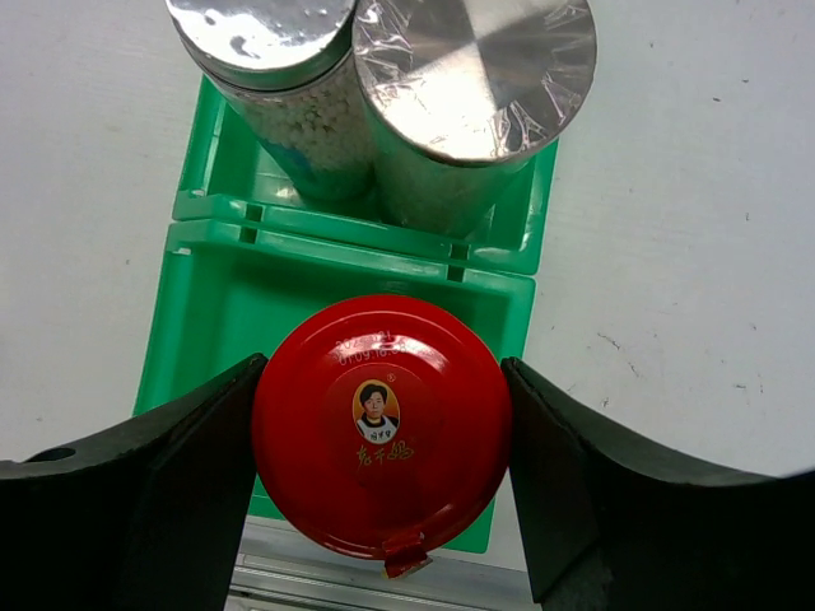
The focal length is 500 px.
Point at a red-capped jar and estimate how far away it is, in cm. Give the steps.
Position in the image: (383, 416)
Edges: (289, 520), (474, 335)
Size in the image = sqrt((474 - 289)**2 + (520 - 335)**2) = 262 px
True size ~ 6.3 cm
Depth = focal length * true size / size in the image = 500 * 6.3 / 262 = 12.0 cm
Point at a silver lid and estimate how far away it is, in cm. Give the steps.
Position in the image: (479, 82)
Edges: (361, 82), (591, 82)
Size in the image = 591 - 361 = 230 px
True size ~ 6.4 cm
Depth = focal length * true size / size in the image = 500 * 6.4 / 230 = 13.9 cm
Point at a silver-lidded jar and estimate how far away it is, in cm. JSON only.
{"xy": [275, 56], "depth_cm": 13.9}
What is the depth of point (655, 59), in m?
0.299
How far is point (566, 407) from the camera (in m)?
0.102
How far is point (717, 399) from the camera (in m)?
0.295
